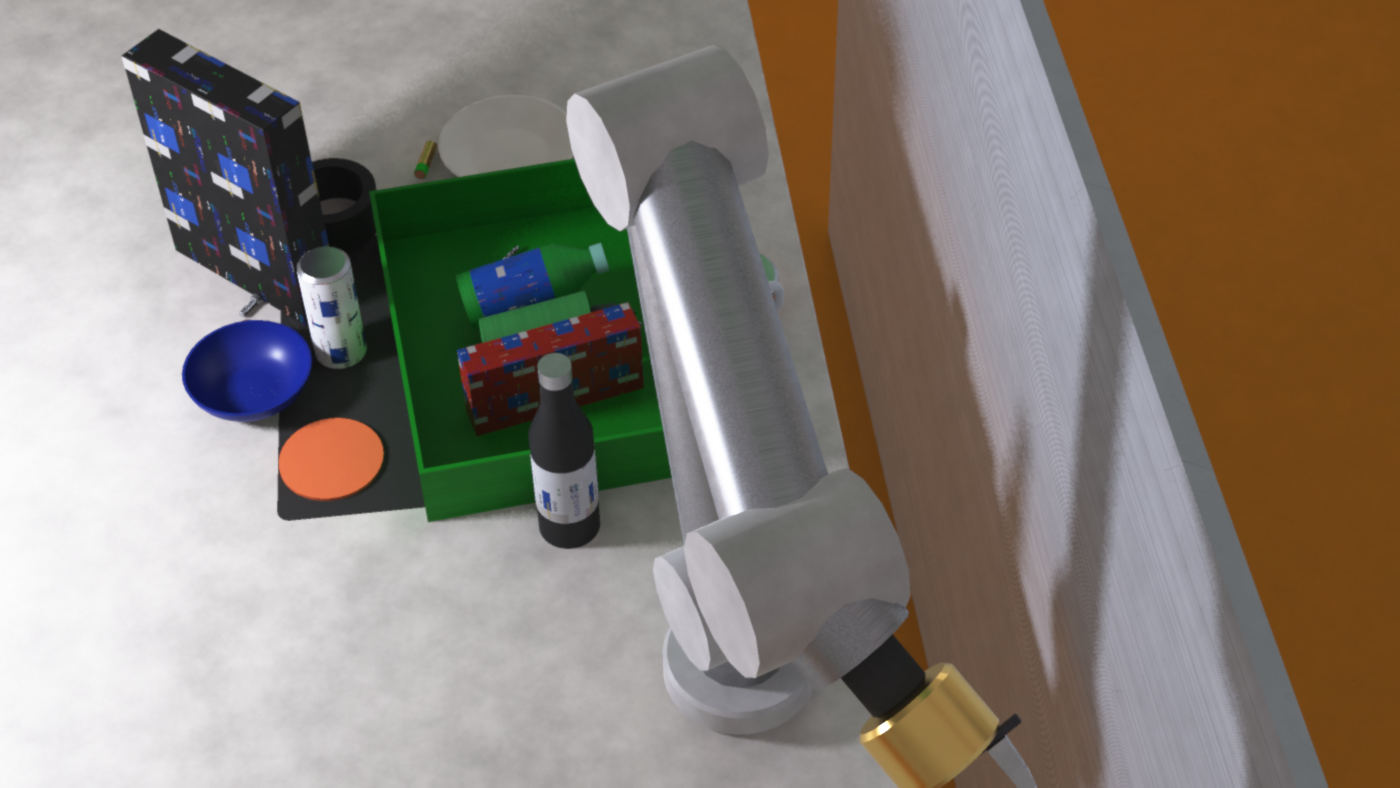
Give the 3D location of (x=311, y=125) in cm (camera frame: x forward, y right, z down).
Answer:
(246.8, -44.9, -31.0)

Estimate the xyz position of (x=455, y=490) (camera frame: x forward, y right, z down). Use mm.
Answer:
(2055, -235, 93)

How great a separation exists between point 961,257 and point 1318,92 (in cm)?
143.3

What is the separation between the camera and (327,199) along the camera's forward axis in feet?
7.825

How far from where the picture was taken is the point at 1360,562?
9.233 feet

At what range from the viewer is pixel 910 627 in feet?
9.039

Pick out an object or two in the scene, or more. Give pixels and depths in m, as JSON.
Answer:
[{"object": "battery", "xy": [425, 159], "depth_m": 2.407}, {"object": "bottle", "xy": [528, 279], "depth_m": 2.189}]

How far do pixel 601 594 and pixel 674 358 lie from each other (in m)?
0.552

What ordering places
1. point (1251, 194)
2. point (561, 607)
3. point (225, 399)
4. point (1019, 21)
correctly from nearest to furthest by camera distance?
1. point (1019, 21)
2. point (561, 607)
3. point (225, 399)
4. point (1251, 194)

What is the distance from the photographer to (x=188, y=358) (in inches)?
85.66

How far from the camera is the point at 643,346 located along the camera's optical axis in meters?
2.228

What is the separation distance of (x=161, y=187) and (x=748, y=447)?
1039 mm

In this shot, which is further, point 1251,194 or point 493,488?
point 1251,194

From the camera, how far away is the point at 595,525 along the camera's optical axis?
205.7 centimetres

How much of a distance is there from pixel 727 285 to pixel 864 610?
25.4cm

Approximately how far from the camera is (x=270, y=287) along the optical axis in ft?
7.385

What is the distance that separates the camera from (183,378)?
215.8 centimetres

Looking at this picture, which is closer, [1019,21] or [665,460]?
[1019,21]
